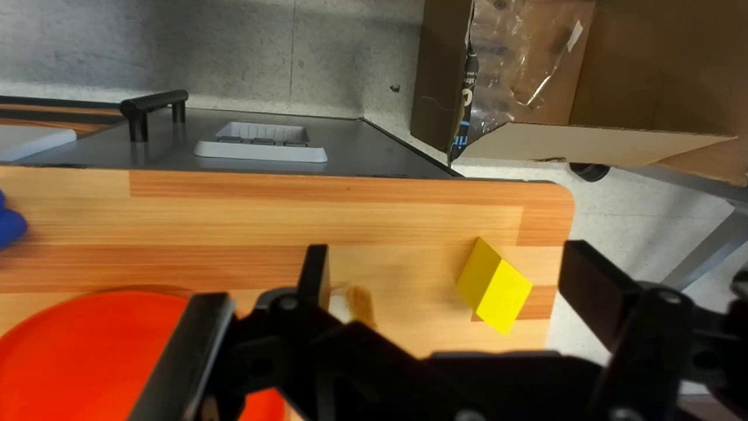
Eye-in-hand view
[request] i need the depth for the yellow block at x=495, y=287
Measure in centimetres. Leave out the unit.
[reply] 25.0
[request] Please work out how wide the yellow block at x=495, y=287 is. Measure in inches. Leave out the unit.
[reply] 1.4
